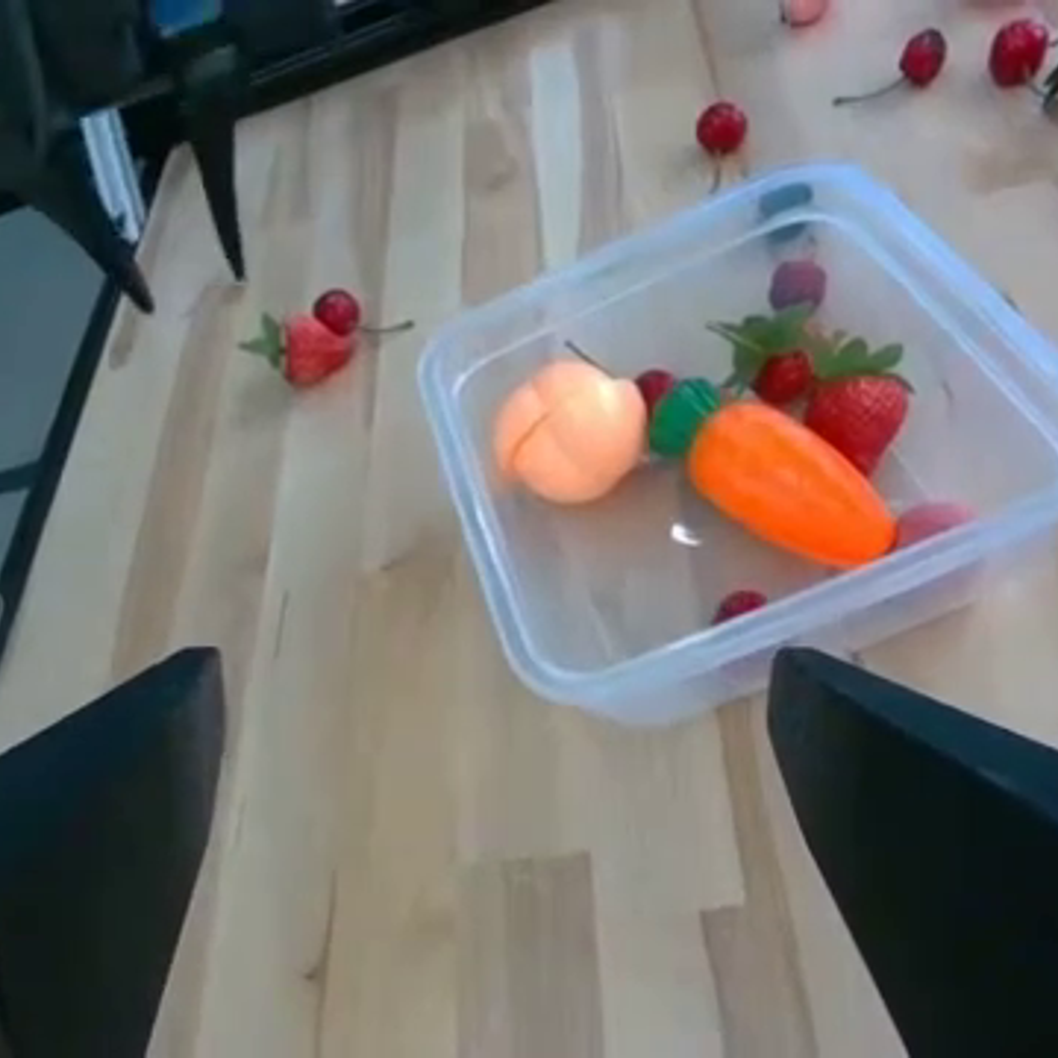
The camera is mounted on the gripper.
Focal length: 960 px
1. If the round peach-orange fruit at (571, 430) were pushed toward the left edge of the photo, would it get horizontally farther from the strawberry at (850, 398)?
yes
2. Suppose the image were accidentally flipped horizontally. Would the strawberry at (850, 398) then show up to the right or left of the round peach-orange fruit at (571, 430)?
left
